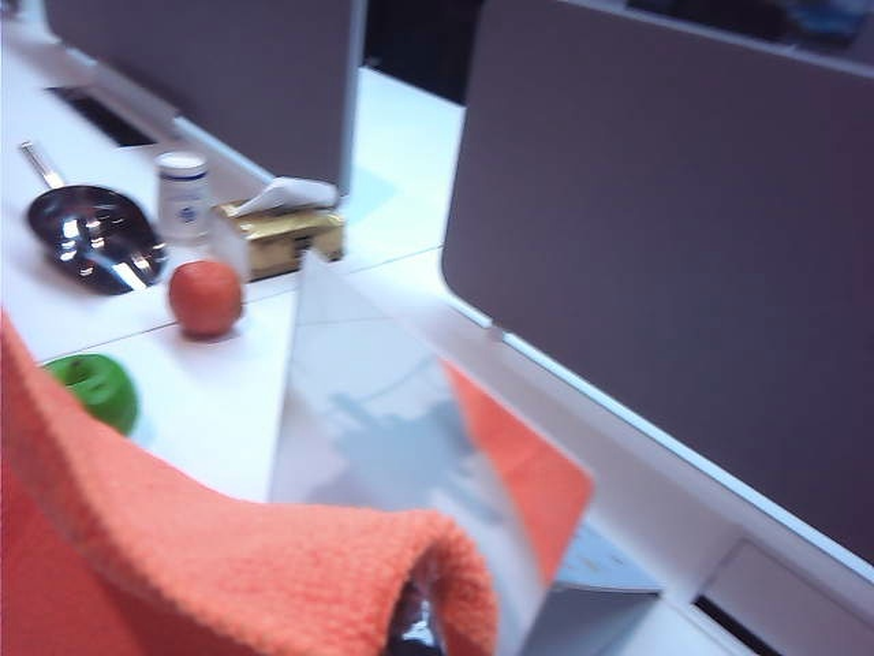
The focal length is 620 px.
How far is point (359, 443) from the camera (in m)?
0.300
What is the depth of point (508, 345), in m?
0.701
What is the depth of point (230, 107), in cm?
98.5
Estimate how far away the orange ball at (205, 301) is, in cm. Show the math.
Physical size ≈ 7.5 cm
Endpoints: (205, 260), (205, 336)
Apparent size = 336 - 260 = 76 px
Depth = focal length × physical size / apparent size = 620 × 7.5 / 76 = 61.2 cm
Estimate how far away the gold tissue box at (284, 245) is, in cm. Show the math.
Physical size ≈ 15.9 cm
Endpoints: (211, 237), (343, 252)
Apparent size = √((343 - 211)² + (252 - 237)²) = 133 px
Depth = focal length × physical size / apparent size = 620 × 15.9 / 133 = 74.1 cm
